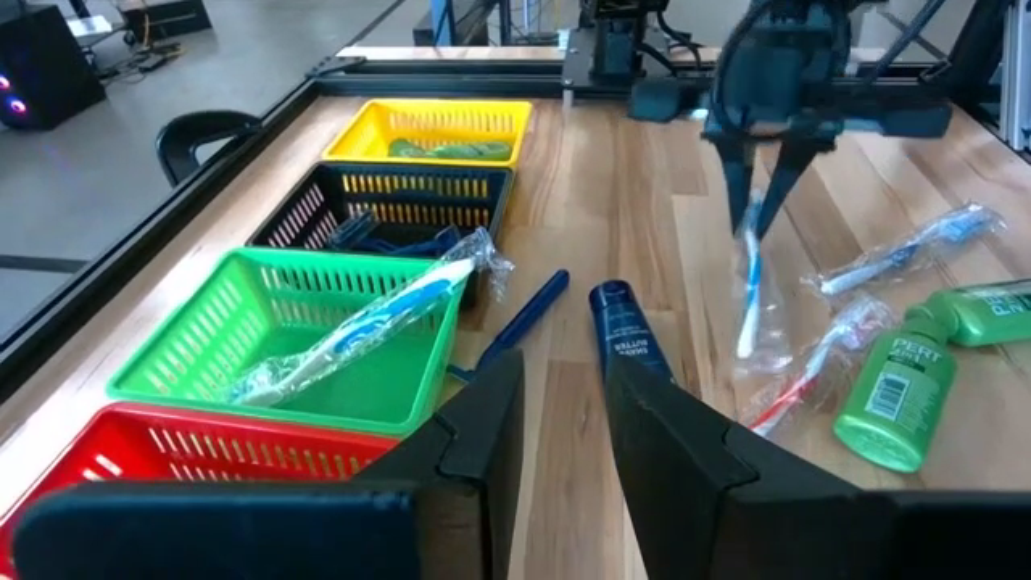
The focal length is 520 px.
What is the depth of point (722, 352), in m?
0.313
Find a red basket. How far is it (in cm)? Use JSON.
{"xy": [145, 442], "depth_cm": 23.5}
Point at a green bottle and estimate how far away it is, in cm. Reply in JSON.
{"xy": [890, 416], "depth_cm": 24.6}
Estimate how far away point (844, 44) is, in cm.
29.6
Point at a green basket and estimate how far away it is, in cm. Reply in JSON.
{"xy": [277, 297], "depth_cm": 32.8}
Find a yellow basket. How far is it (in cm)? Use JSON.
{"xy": [435, 123], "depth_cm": 48.0}
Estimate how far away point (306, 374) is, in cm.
27.2
